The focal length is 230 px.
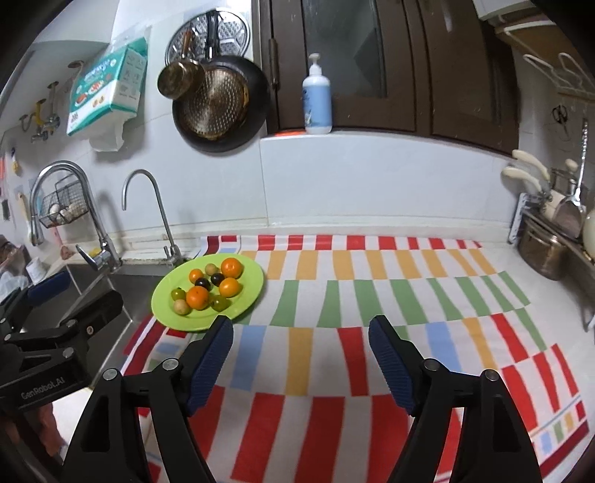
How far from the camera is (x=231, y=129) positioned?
392 mm

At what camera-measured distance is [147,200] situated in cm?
52.0

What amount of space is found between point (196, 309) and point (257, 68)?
46.8 centimetres

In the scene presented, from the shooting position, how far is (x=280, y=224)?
21.16 inches

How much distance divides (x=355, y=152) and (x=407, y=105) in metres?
0.204

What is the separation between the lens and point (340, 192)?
492 millimetres

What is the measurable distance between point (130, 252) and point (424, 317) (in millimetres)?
790

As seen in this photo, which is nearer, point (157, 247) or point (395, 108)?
point (395, 108)

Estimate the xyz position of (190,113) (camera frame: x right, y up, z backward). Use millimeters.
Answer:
(-228, 296, -367)

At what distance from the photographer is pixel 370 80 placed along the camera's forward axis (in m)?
0.410

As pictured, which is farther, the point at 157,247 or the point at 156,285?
the point at 157,247

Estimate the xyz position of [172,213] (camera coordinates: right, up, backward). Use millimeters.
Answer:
(-346, 113, -540)

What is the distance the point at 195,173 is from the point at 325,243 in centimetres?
35.2

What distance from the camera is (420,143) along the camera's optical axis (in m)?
0.411

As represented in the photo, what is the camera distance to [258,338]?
30.9cm

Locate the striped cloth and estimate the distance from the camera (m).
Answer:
(372, 297), 0.369 m

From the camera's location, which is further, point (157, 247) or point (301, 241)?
point (157, 247)

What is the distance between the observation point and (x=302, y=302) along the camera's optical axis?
37.1 centimetres
